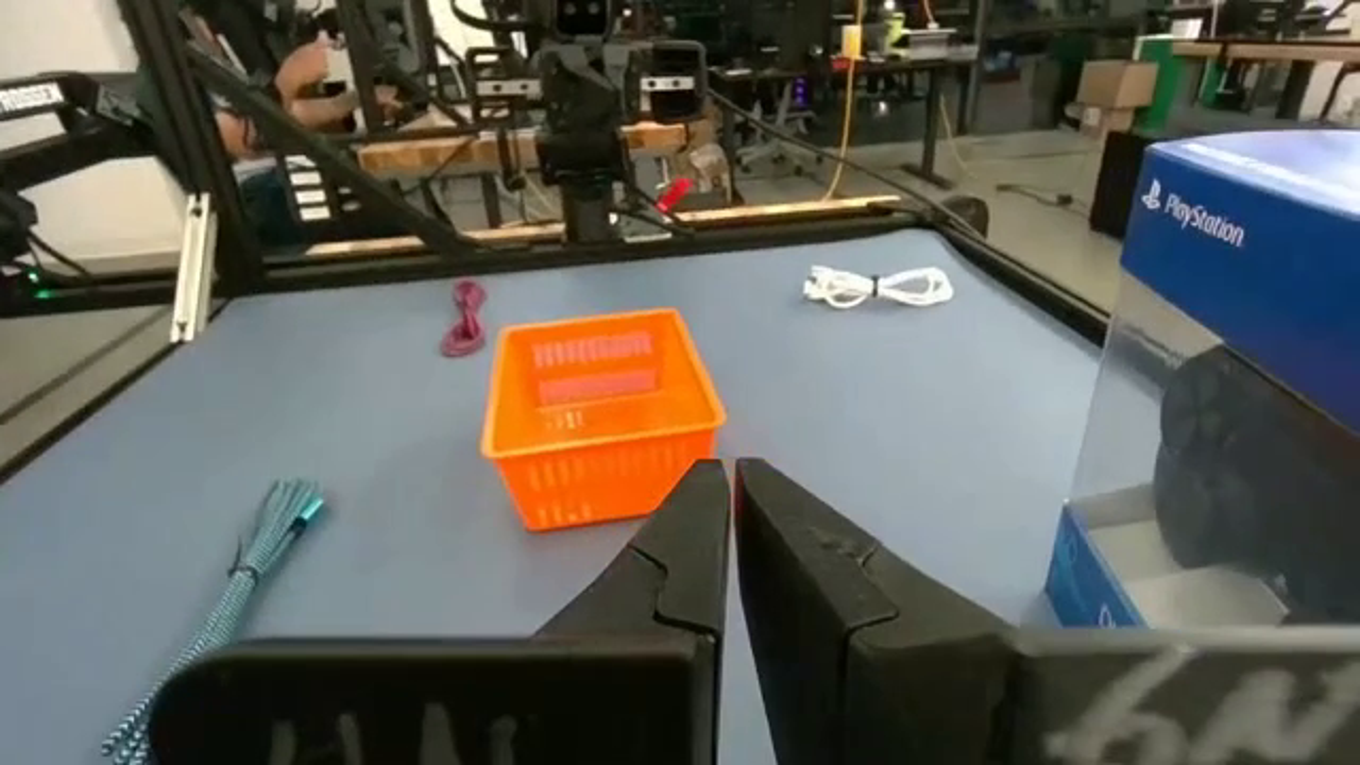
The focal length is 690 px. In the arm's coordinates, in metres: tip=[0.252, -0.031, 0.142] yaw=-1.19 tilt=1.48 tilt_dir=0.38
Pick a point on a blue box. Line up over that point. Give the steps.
Blue box: at (1212, 513)
Spot straight below the gripper: below the image
Offset right in the image ≈ 0.137 m
Offset up in the image ≈ 0.066 m
Image right, in the arm's axes = (cos(yaw), sin(yaw)) = (cos(-1.19), sin(-1.19)) = (0.372, -0.928)
Image up, in the arm's axes = (-sin(yaw), cos(yaw)) = (0.928, 0.372)
Move = offset right × image right + offset up × image up = 0.137 × (0.372, -0.928) + 0.066 × (0.928, 0.372) = (0.112, -0.103) m
Goal = tip + move = (0.252, -0.031) + (0.112, -0.103) = (0.364, -0.134) m
Length of the move = √(0.112² + (-0.103)²) = 0.152 m
Lined up before the move (within 0.02 m)? 0.152 ≥ 0.02, so no
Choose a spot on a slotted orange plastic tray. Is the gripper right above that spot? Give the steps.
Slotted orange plastic tray: at (606, 415)
Spot straight below the gripper: below the image
Offset right in the image ≈ -0.062 m
Offset up in the image ≈ 0.290 m
Image right, in the arm's axes = (cos(yaw), sin(yaw)) = (cos(-1.19), sin(-1.19)) = (0.372, -0.928)
Image up, in the arm's axes = (-sin(yaw), cos(yaw)) = (0.928, 0.372)
Move = offset right × image right + offset up × image up = -0.062 × (0.372, -0.928) + 0.290 × (0.928, 0.372) = (0.246, 0.165) m
Goal = tip + move = (0.252, -0.031) + (0.246, 0.165) = (0.498, 0.134) m
Length of the move = √(0.246² + 0.165²) = 0.296 m
Lined up (within 0.02 m)? 0.296 ≥ 0.02, so no
